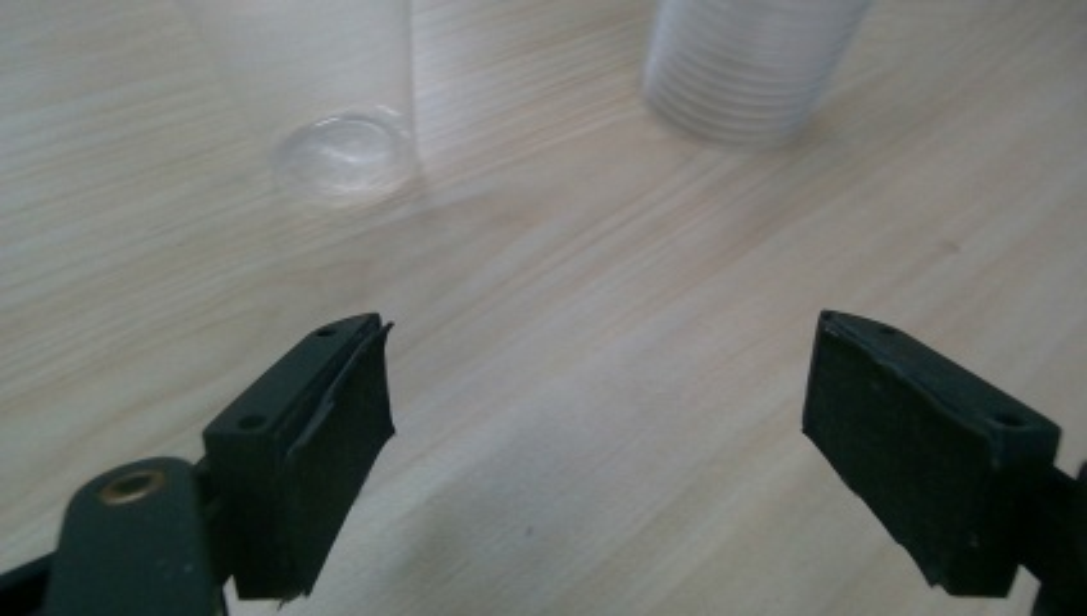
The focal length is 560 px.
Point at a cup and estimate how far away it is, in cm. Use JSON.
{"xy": [744, 55], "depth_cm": 18.5}
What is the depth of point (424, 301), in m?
0.165
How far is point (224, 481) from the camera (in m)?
0.064
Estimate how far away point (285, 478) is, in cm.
6.5
